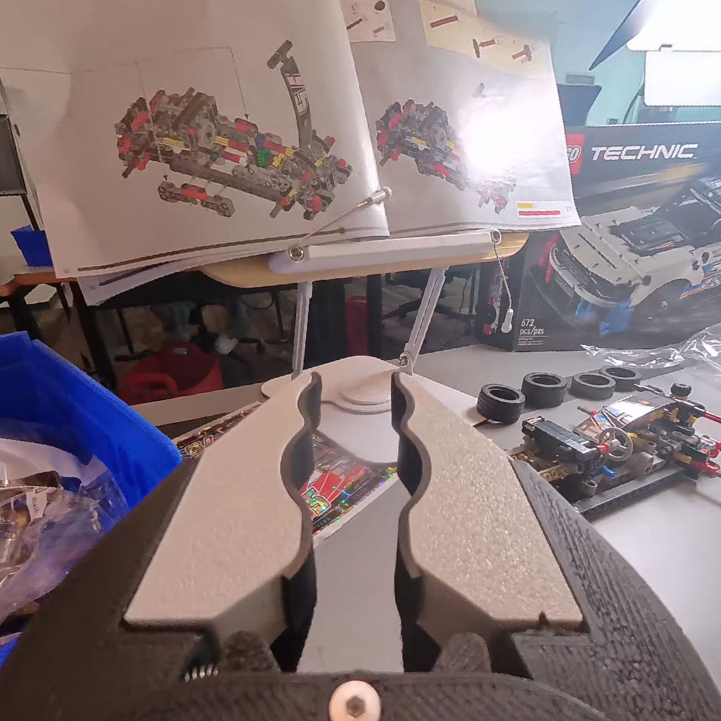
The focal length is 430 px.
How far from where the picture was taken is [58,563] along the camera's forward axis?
0.19 m

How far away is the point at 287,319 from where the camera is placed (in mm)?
2944

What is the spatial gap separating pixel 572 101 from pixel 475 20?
17.6cm

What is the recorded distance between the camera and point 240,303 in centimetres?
213.6

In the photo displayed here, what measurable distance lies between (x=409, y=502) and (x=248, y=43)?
0.34 m

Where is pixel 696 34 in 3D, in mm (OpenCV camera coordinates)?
(399, -377, 570)

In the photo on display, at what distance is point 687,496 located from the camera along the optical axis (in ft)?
1.01

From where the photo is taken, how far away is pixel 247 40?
1.044 feet

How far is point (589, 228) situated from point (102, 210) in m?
0.52

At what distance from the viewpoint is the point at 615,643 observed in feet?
0.18

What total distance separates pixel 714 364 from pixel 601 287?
157 mm

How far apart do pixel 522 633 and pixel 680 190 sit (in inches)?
25.05

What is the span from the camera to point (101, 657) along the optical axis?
2.10 inches

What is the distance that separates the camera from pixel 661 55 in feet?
1.90

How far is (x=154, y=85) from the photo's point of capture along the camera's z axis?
0.993ft

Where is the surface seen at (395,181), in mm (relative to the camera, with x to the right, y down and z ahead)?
(28, -140, 373)

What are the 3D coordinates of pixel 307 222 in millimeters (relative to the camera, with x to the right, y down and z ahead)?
(-38, -96, 326)
